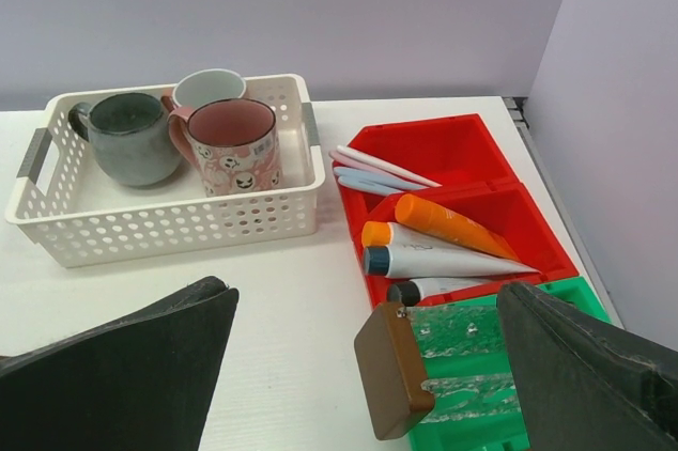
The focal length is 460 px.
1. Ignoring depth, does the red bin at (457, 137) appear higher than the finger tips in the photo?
Yes.
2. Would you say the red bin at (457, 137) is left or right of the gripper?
I'm going with right.
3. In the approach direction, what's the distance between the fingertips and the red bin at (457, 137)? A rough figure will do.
Around 37cm to go.
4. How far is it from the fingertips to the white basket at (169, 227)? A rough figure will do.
roughly 37cm
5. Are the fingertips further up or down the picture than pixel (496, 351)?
In the picture, the fingertips appear further up.
